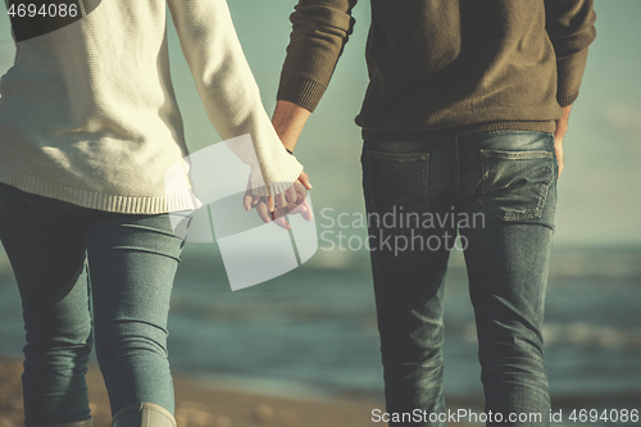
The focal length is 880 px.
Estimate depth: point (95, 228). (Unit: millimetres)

Looks like 1714 millimetres.

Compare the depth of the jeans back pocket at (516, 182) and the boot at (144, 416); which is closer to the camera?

The boot.

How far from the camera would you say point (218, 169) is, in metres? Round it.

About 1.87 metres from the camera.

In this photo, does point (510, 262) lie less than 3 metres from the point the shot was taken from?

Yep

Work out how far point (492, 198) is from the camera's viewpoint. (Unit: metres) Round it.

Roughly 1.83 metres.

